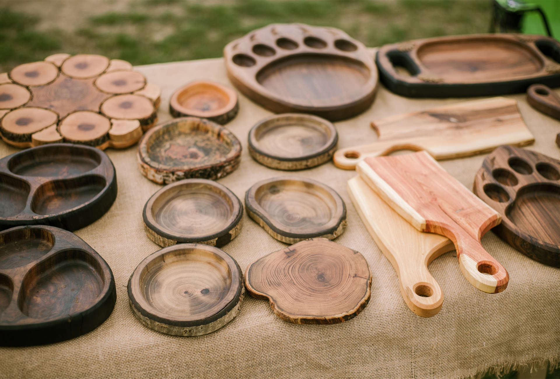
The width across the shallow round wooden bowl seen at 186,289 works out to 181 millimeters.
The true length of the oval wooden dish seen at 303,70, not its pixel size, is 368 millimeters.
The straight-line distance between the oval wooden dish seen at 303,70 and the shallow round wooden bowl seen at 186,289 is 664 millimeters.
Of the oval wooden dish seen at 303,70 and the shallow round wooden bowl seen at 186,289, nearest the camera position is the shallow round wooden bowl.
